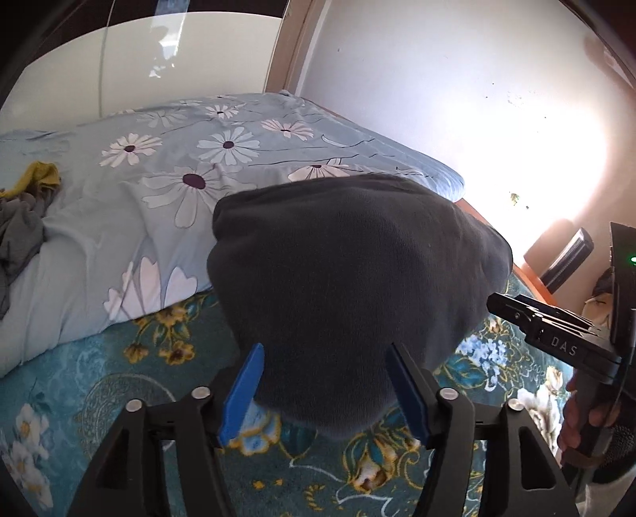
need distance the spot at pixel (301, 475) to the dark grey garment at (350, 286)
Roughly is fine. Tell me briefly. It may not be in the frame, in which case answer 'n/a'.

Just about 7 in.

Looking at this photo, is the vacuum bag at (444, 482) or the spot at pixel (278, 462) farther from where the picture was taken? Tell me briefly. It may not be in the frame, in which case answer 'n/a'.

n/a

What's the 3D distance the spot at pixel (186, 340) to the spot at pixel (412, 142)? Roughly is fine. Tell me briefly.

I get 78 in.

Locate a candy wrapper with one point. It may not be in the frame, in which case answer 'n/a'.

n/a

